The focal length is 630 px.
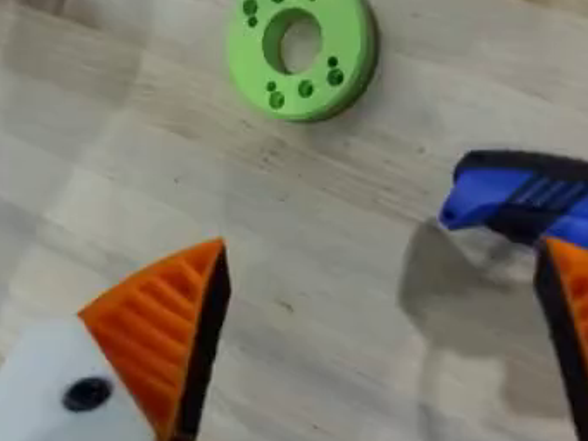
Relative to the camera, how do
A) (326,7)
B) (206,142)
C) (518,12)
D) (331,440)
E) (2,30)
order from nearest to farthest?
(518,12)
(326,7)
(331,440)
(206,142)
(2,30)

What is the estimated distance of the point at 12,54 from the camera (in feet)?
1.587

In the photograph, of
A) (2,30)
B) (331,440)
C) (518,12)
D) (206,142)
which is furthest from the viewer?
(2,30)

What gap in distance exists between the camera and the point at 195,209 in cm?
42.0

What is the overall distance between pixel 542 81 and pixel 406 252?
0.120 metres

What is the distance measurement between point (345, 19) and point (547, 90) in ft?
0.383

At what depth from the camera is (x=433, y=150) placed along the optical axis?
35.0cm

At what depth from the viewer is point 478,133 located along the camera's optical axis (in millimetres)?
339

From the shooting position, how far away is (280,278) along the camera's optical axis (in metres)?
0.395

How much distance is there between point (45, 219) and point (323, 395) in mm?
238

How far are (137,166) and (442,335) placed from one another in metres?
0.231

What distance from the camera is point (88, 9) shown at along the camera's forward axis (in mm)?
453

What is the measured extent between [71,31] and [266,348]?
0.844 ft

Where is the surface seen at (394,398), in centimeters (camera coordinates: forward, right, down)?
(36.5, 5.9, 10.5)

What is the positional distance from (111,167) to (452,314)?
251 millimetres

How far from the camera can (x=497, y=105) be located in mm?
334

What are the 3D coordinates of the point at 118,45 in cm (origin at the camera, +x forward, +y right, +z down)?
(44.3, -11.6, -11.8)

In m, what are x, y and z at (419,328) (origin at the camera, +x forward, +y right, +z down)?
(0.357, 0.072, 0.062)

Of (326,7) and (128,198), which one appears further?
(128,198)

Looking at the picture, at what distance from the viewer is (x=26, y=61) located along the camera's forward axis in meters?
0.478

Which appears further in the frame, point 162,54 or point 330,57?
point 162,54

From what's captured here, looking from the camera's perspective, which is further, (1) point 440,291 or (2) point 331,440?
(2) point 331,440

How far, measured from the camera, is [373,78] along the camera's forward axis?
36.4cm
